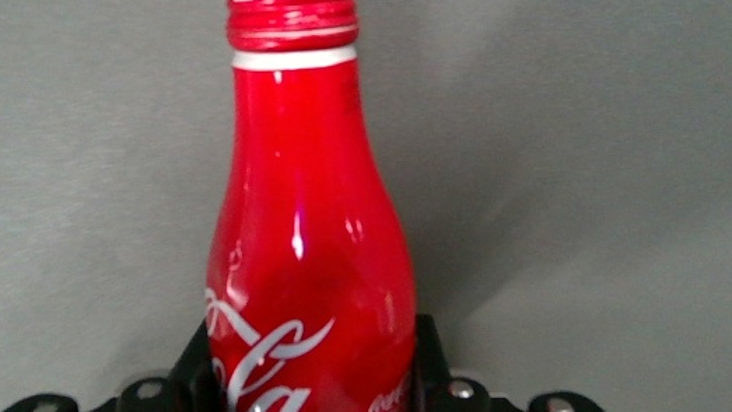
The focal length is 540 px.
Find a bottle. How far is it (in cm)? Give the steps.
Position in the image: (310, 285)
Opposite edges: (219, 221), (396, 221)
Apparent size = 396 - 219 = 177 px
Physical size ≈ 3.8 cm
Distance = focal length · physical size / apparent size = 540 · 3.8 / 177 = 11.6 cm
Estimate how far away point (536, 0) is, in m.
0.144
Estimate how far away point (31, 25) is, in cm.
14.4
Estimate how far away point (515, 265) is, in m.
0.165
